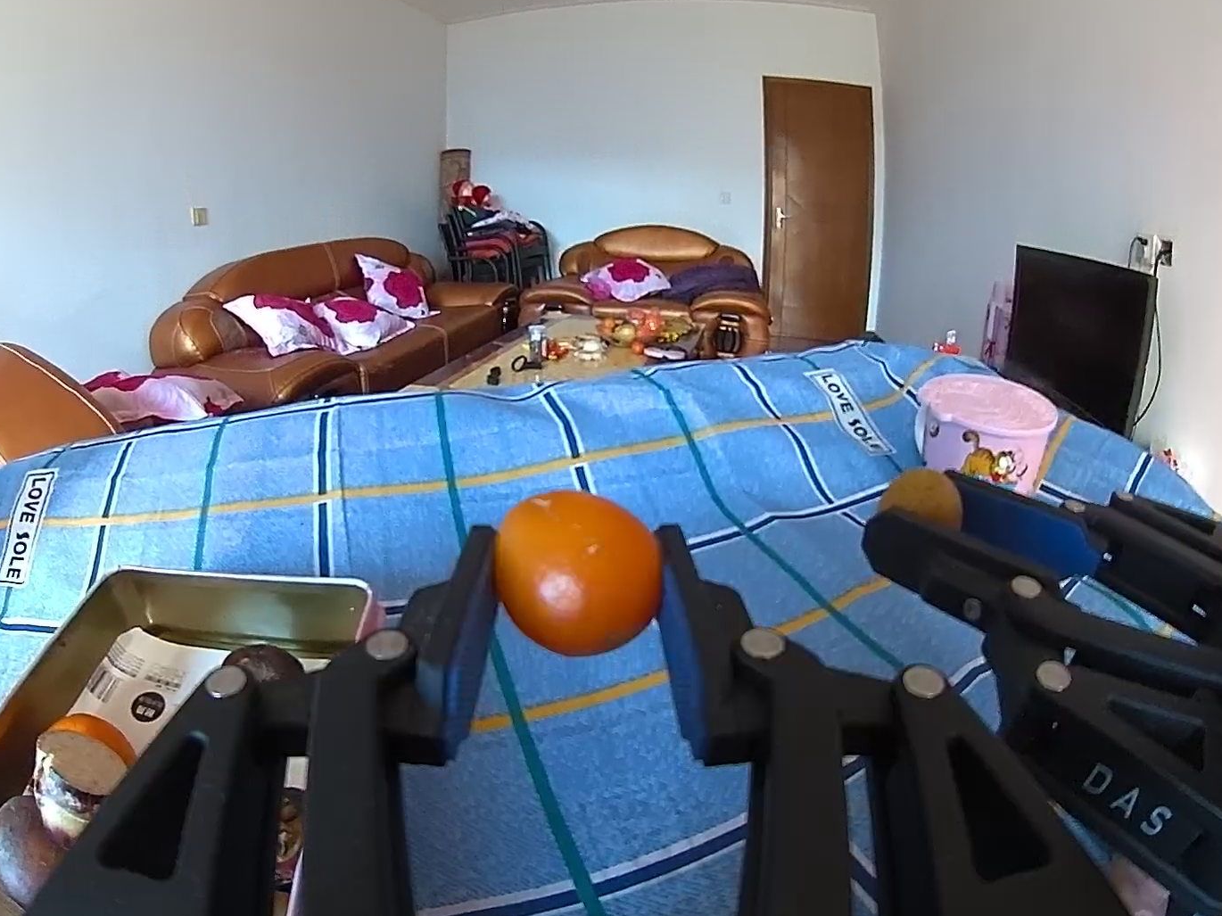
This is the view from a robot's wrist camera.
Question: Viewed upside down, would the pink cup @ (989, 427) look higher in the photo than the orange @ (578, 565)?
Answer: no

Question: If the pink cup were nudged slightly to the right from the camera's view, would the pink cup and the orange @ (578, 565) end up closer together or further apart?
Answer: further apart

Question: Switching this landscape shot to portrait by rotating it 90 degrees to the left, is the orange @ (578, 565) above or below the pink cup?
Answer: below

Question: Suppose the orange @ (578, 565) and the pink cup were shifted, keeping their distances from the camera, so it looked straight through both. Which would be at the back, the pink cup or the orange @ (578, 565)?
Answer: the pink cup

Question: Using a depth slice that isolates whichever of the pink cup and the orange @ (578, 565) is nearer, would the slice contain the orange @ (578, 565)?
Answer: yes

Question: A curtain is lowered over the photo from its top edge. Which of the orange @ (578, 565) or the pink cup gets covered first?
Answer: the pink cup

